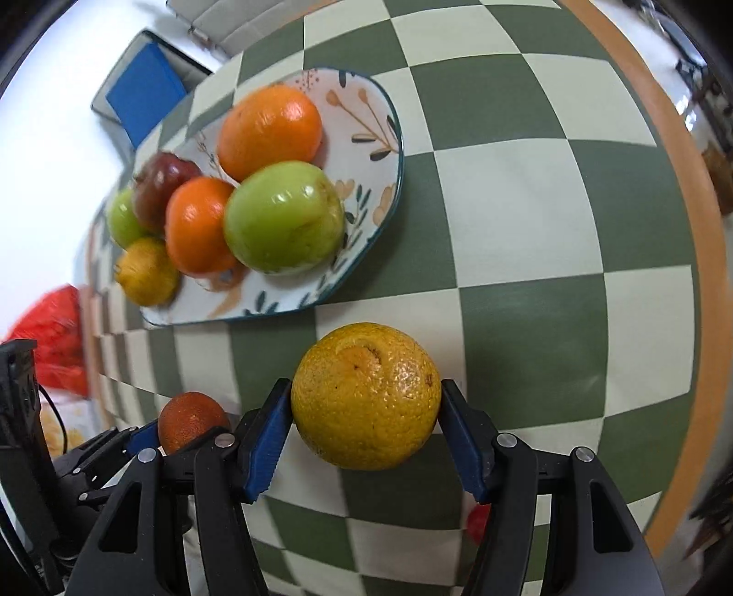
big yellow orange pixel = [367, 396]
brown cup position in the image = not found
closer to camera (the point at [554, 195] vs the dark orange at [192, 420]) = point at [554, 195]
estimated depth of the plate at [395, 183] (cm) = 11.5
